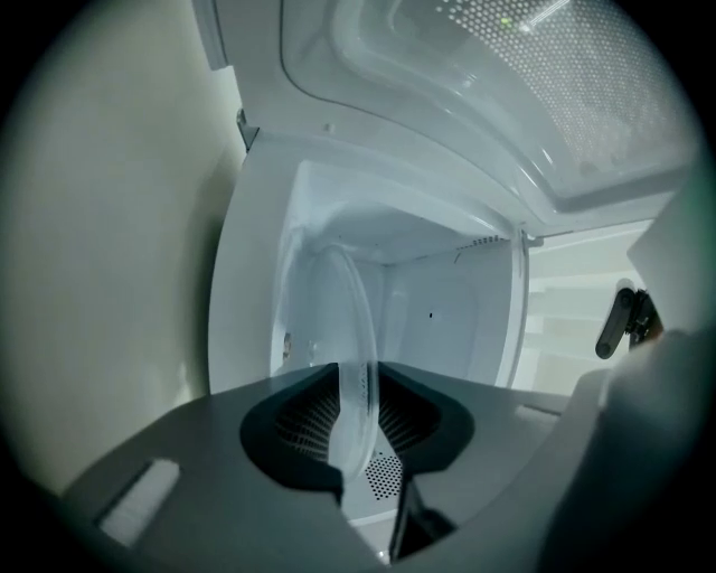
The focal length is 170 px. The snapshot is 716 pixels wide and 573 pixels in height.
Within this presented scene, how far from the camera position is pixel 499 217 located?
0.098m

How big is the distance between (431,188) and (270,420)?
132mm

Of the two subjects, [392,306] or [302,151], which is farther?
[392,306]

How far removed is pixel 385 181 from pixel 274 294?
8.1cm

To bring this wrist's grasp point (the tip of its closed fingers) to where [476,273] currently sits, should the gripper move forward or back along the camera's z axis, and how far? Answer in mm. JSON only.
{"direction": "forward", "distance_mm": 38}

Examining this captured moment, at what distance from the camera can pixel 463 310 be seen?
0.162 metres

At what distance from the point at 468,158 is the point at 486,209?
5.0cm

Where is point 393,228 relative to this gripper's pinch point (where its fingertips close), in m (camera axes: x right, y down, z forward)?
(0.036, -0.119, 0.082)

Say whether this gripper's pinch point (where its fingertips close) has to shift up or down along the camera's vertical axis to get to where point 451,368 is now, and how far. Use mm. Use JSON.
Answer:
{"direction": "down", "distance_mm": 46}

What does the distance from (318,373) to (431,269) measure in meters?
0.197

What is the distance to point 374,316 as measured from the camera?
1.103ft

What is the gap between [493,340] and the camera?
0.119 metres

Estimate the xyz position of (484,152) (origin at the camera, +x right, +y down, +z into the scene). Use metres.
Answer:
(0.059, -0.060, 0.054)

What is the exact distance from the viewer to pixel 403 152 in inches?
2.64

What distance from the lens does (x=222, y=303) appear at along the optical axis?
61mm

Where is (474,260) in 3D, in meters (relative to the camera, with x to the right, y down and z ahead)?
(0.121, -0.024, 0.150)

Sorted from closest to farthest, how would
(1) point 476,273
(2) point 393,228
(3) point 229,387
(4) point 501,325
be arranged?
(3) point 229,387
(4) point 501,325
(1) point 476,273
(2) point 393,228

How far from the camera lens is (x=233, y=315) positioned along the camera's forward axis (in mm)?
63

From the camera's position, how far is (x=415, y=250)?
0.222m

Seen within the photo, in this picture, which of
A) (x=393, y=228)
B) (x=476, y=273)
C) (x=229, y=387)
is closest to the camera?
(x=229, y=387)

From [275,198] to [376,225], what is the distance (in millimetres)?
142

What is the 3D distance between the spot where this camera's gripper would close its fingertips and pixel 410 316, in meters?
0.187

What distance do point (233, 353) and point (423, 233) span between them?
194 millimetres

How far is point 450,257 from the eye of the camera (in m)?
0.184

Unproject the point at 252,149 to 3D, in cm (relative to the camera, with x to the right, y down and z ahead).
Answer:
(-5.0, -6.6, 6.2)

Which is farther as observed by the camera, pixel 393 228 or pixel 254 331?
pixel 393 228

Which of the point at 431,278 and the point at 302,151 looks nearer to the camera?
the point at 302,151
